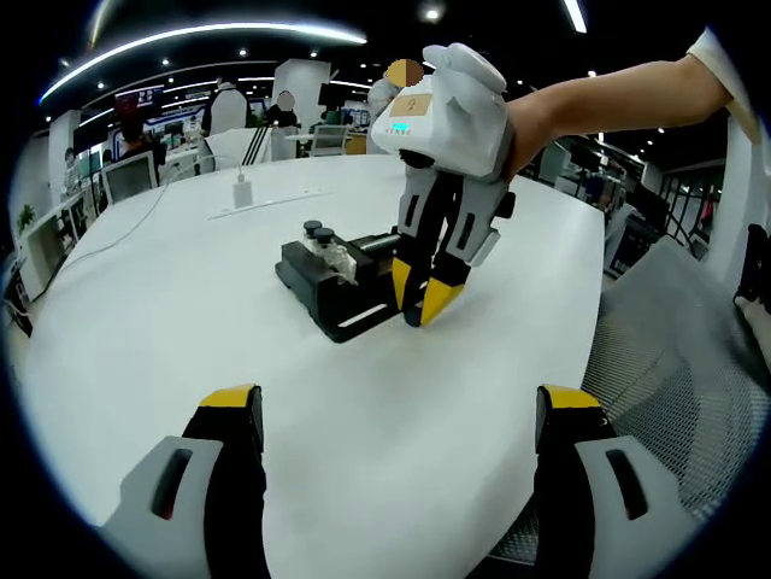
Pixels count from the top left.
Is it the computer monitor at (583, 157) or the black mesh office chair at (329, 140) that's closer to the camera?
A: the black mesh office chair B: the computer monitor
A
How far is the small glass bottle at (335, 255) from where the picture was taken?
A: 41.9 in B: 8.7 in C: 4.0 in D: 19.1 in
B
